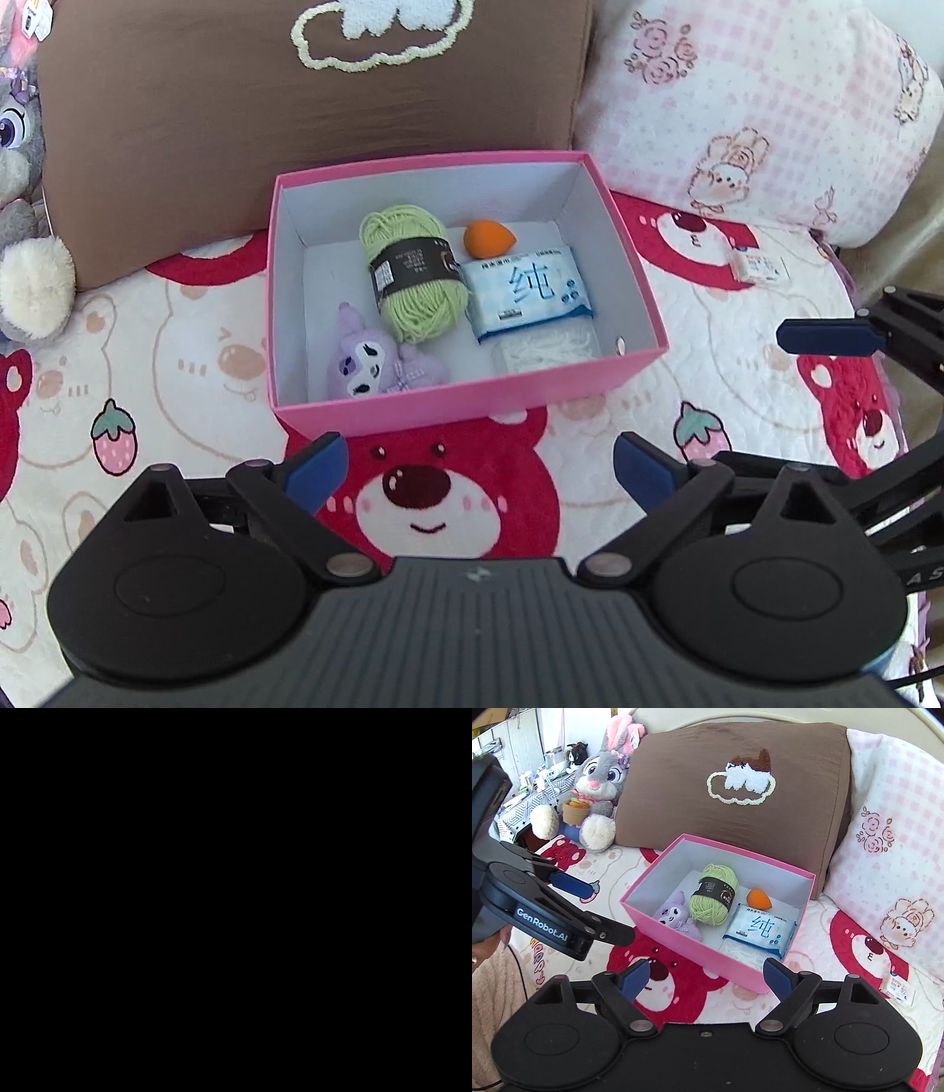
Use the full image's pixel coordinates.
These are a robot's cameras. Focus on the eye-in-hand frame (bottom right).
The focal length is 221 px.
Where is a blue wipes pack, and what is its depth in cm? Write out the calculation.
Position in the image: (761, 929)
Edges: (730, 919), (791, 940)
Apparent size = sqrt((791 - 730)^2 + (940 - 919)^2) = 65 px
Actual size: about 12.3 cm
Distance from the camera = focal length * actual size / apparent size = 221 * 12.3 / 65 = 41.8 cm
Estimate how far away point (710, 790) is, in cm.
41.6
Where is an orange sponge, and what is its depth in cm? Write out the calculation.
Position in the image: (758, 899)
Edges: (747, 895), (771, 903)
Apparent size = sqrt((771 - 747)^2 + (903 - 895)^2) = 25 px
Actual size: about 5.2 cm
Distance from the camera = focal length * actual size / apparent size = 221 * 5.2 / 25 = 46.0 cm
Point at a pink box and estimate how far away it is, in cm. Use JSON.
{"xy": [696, 944], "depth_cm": 31.4}
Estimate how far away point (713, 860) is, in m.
0.467
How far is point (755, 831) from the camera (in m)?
0.399
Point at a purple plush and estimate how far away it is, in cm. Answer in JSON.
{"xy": [676, 919], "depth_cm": 41.6}
